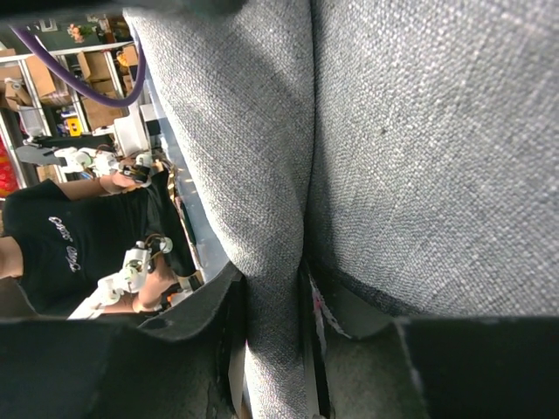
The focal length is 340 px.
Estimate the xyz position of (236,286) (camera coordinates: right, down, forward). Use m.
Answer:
(-0.013, 0.025, 0.110)

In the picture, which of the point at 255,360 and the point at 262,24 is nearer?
the point at 262,24

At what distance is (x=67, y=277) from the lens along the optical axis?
2.955 ft

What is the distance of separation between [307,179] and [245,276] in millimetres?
39

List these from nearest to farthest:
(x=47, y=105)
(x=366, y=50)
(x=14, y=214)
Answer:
(x=366, y=50), (x=14, y=214), (x=47, y=105)

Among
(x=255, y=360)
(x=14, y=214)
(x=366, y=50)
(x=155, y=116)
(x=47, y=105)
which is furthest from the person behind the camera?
(x=47, y=105)

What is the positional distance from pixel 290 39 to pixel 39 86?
13.137ft

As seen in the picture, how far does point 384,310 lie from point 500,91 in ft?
0.223

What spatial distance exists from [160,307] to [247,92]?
3.004 ft

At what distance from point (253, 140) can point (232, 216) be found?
2.5 cm

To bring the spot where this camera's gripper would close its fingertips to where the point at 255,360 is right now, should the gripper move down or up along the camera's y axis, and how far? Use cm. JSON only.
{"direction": "down", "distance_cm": 3.5}

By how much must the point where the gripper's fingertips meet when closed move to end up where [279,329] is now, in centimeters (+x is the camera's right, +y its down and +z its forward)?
(0.3, 2.1, -2.9)

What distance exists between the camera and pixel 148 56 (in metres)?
0.095

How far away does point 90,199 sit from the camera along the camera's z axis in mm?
991

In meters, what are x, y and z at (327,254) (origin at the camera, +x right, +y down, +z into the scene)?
(0.018, 0.016, 0.126)

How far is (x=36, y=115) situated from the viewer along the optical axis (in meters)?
3.327

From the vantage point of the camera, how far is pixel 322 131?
10.4 cm

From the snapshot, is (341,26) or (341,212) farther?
(341,212)

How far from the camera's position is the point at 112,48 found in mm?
3323

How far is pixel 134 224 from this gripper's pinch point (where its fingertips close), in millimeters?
994

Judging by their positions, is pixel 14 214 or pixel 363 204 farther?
pixel 14 214

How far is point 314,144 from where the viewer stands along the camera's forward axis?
11.1 centimetres

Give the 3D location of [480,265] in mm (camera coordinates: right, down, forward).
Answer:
(39, 11, 64)

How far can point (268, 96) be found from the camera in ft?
0.314

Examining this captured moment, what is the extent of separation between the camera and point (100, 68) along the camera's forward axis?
3345mm

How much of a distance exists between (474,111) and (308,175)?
6.4 cm

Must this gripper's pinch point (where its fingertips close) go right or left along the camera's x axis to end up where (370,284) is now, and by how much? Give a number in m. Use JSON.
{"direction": "right", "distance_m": 0.030}
